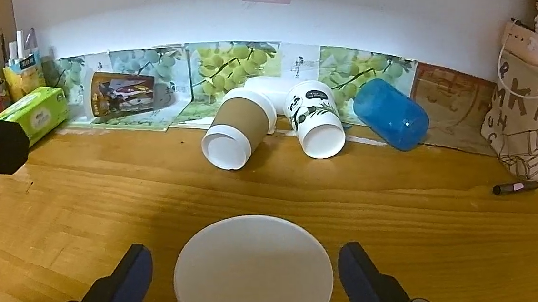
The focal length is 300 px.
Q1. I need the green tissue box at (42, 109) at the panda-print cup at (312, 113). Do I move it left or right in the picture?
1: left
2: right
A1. 2

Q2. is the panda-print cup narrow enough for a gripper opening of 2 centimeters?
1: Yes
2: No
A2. 2

